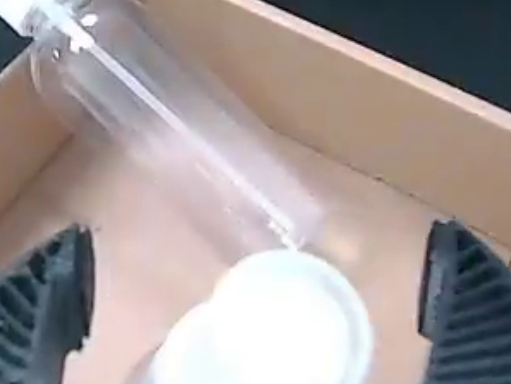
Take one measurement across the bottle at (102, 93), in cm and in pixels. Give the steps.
Physical size ≈ 3.6 cm
Endpoints: (72, 125), (159, 36)
Size in the image = √((159 − 72)² + (125 − 36)²) = 124 px
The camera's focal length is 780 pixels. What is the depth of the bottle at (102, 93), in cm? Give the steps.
Depth = focal length × physical size ÷ size in the image = 780 × 3.6 ÷ 124 = 22.6 cm
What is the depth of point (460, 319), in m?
0.105
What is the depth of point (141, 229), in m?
0.259
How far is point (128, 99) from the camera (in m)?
0.220
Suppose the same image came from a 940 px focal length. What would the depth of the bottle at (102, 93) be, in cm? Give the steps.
Depth = focal length × physical size ÷ size in the image = 940 × 3.6 ÷ 124 = 27.3 cm
